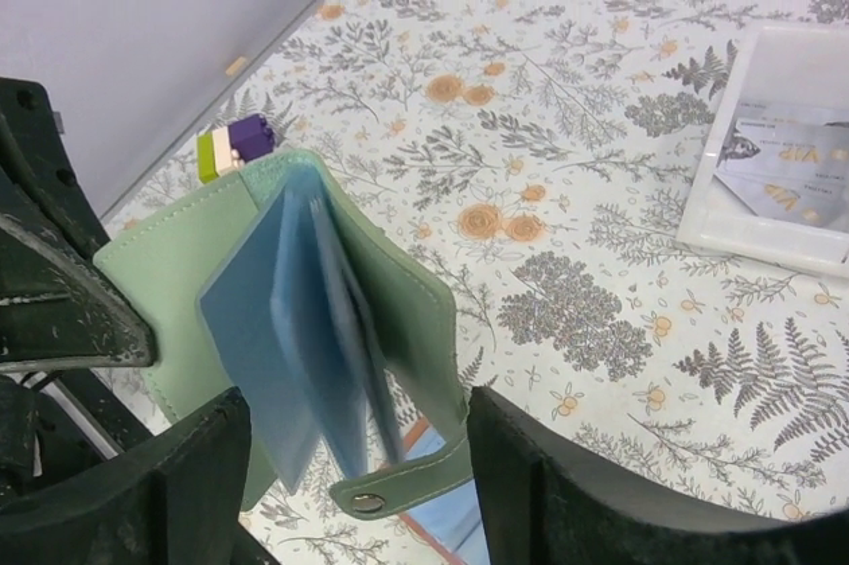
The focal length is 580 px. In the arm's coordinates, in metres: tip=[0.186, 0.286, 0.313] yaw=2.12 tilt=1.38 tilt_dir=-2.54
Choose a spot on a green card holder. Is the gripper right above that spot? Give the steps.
Green card holder: pixel (167, 254)
Where the gripper would land: (486, 554)
Gap right in the image ≈ -0.057 m
Gap up in the image ≈ 0.050 m
Image right, in the arm's axes = (cos(yaw), sin(yaw)) = (cos(2.12), sin(2.12)) = (-0.522, 0.853)
Image up, in the arm's axes = (-sin(yaw), cos(yaw)) = (-0.853, -0.522)
Move = gap right × image right + gap up × image up = -0.057 × (-0.522, 0.853) + 0.050 × (-0.853, -0.522) = (-0.013, -0.075) m
New position = tip + move = (0.186, 0.286) + (-0.013, -0.075) = (0.173, 0.211) m
Distance to move = √((-0.013)² + (-0.075)²) = 0.076 m
Lined up (within 0.02 m)? 0.076 ≥ 0.02, so no
